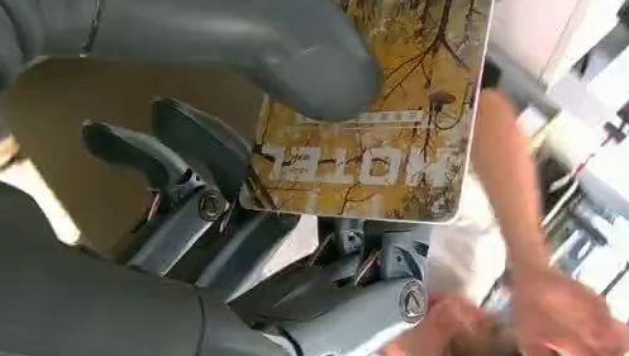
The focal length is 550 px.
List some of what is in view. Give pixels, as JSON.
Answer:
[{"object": "card", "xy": [394, 50]}]

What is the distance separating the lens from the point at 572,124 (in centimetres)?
300.6

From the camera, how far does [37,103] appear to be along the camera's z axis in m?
0.43

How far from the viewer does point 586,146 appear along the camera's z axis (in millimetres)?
3063

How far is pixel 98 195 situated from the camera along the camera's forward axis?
350 mm
